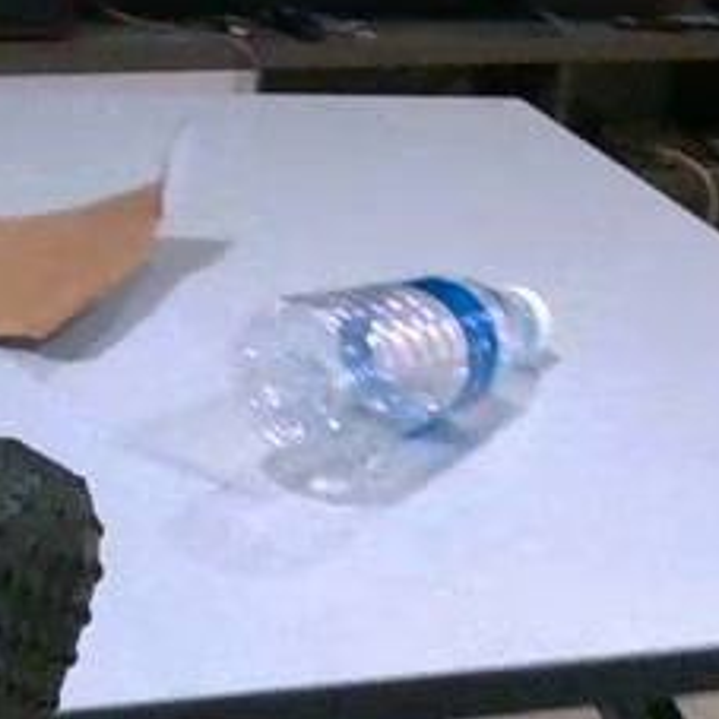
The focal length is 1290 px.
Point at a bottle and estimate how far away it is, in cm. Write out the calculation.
Position in the image: (359, 369)
Edges: (384, 283), (406, 434)
Span in pixels = √((406 − 384)² + (434 − 283)²) = 153 px
Real span ≈ 5.3 cm
Depth = focal length × real span / span in pixels = 1290 × 5.3 / 153 = 44.7 cm
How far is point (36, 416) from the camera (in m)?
0.435
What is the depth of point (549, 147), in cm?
81.1
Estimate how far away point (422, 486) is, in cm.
41.6
